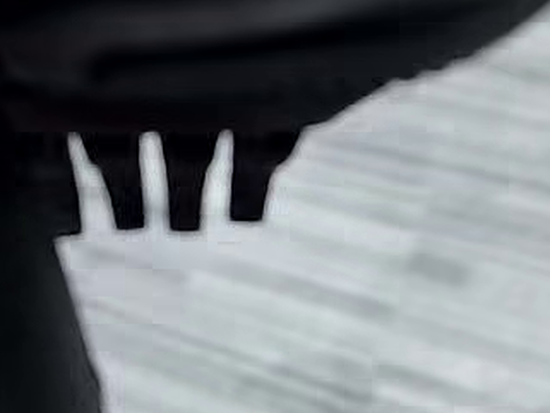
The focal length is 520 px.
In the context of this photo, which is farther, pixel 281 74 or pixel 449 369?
pixel 449 369

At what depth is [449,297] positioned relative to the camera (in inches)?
26.02

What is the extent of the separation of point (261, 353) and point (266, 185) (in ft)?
1.673

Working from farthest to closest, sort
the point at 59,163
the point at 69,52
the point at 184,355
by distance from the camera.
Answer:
the point at 184,355, the point at 59,163, the point at 69,52

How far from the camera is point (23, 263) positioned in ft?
0.202

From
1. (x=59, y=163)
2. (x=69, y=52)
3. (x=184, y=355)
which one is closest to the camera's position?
(x=69, y=52)

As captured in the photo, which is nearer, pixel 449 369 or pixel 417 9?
pixel 417 9

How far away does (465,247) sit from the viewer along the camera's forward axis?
2.240 feet

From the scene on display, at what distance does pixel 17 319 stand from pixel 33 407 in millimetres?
14

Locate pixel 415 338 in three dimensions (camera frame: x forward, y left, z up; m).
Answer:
(0.642, -0.161, -0.156)

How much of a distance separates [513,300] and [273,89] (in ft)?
2.211

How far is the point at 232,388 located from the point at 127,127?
0.590m

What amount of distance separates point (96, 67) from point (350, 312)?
0.619 meters

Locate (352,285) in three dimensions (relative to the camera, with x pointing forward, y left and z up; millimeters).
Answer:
(657, -91, -97)

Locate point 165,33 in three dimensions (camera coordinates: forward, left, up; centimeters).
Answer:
(5.2, 1.1, 1.8)

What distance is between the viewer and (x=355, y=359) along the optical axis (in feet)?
2.066

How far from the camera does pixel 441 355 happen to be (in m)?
0.638

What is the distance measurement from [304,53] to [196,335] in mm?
606

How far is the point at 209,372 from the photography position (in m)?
0.616

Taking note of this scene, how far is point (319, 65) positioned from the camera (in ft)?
0.196

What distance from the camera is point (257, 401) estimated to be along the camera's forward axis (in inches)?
24.00

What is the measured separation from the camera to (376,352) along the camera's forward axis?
0.634 m

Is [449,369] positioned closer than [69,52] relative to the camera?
No
